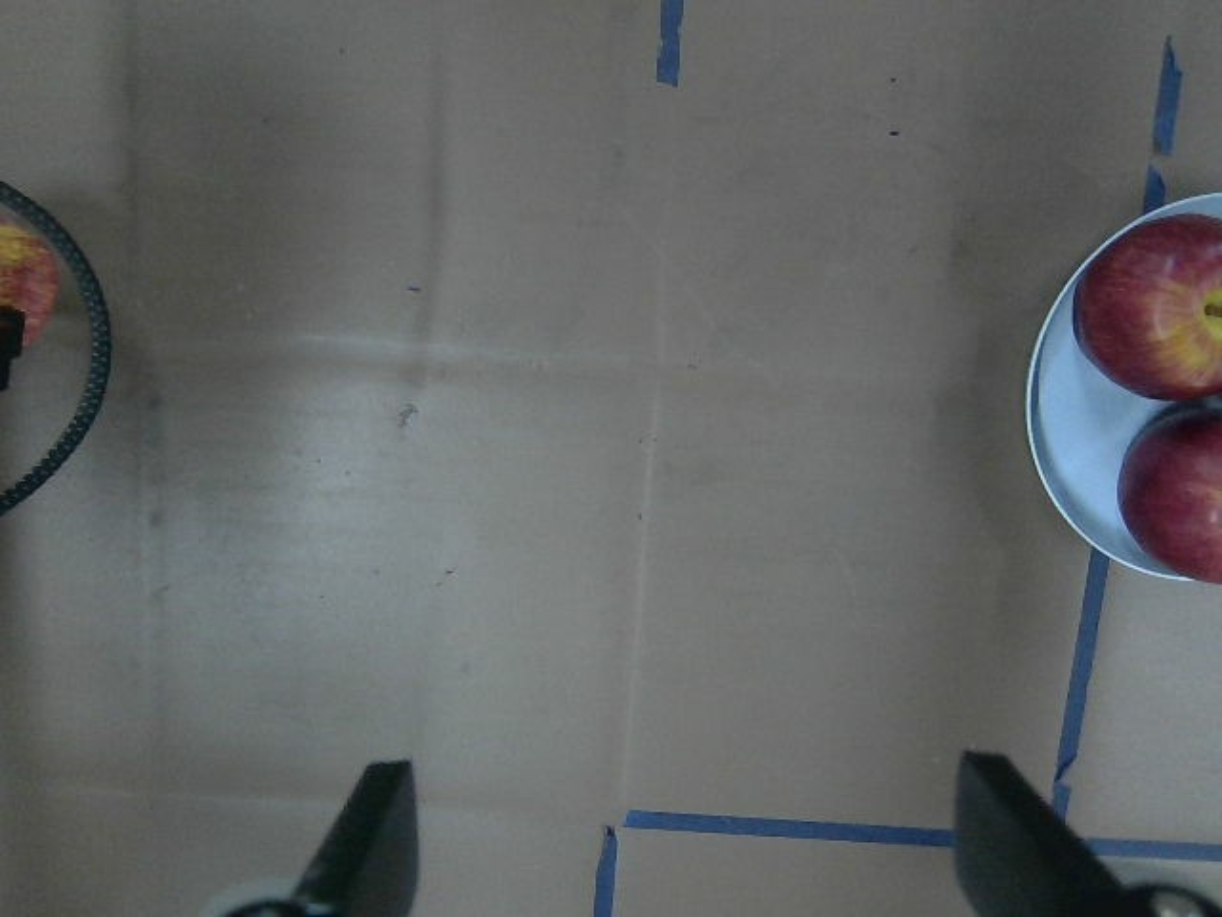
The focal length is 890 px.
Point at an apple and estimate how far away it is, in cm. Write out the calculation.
Position in the image: (1148, 297)
Edges: (1147, 222), (1147, 396)
Size in the image = 396 - 222 = 174 px
Physical size: about 7.3 cm
Depth = focal length * physical size / size in the image = 890 * 7.3 / 174 = 37.3 cm
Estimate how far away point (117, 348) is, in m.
0.424
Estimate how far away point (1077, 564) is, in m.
0.442
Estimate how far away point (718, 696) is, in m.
0.452
